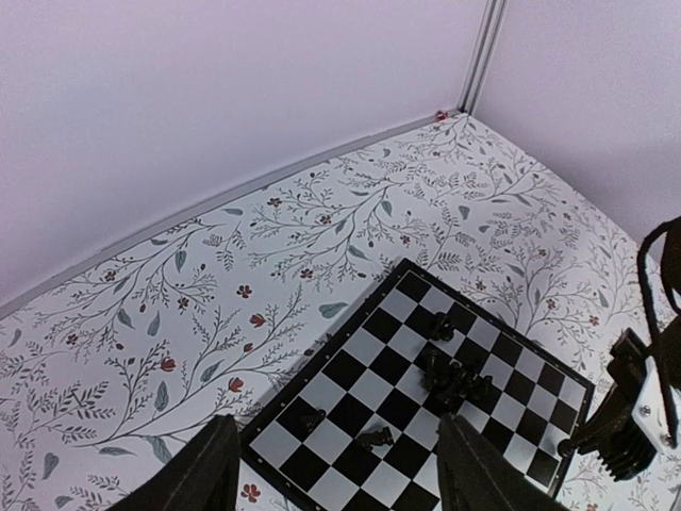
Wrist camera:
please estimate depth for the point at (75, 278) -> Around 37.6 centimetres
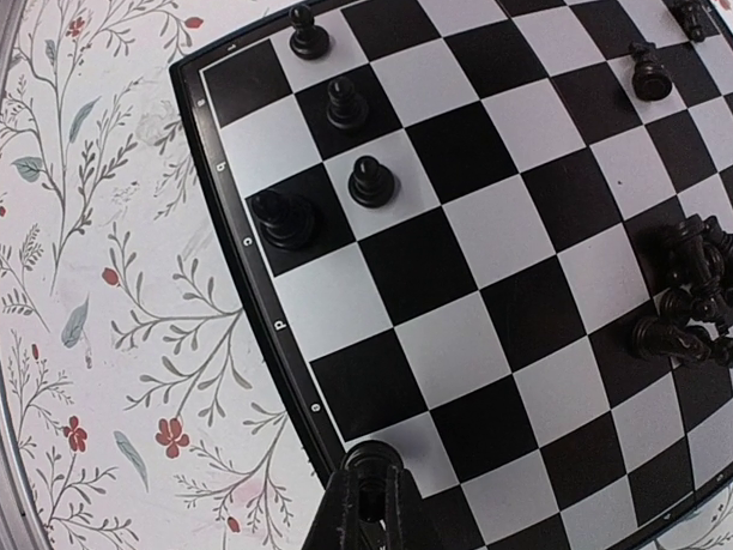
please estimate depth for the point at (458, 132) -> Around 13.9 centimetres
